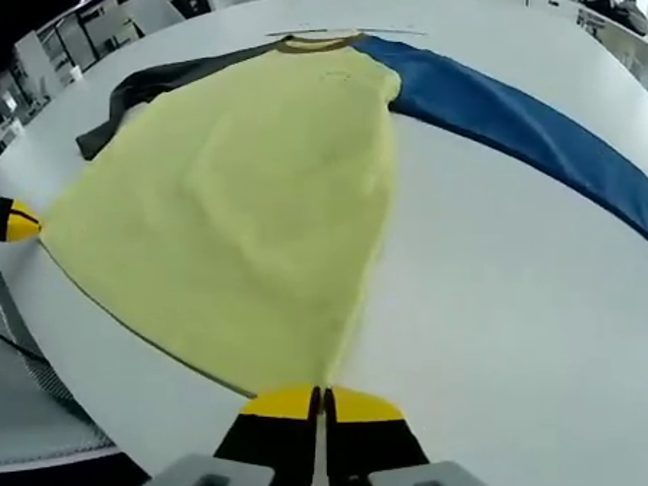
quick q: the spot at <519, 372> under 0.2 meters from the cam?
yes
Estimate the real-world distance between the spot at <185, 356> and the spot at <519, 372>.
0.17 meters
Which is at less depth: the spot at <190, 10> or the spot at <422, 274>?
the spot at <422, 274>
what is distance of the spot at <308, 87> to the camera
0.28 meters
What's the distance to the spot at <388, 225> from the camera position?
0.17 meters
From the camera, how far is the spot at <185, 356>?
0.14 meters
Checking: how far is the spot at <565, 280> from my camera right now?
0.13 meters
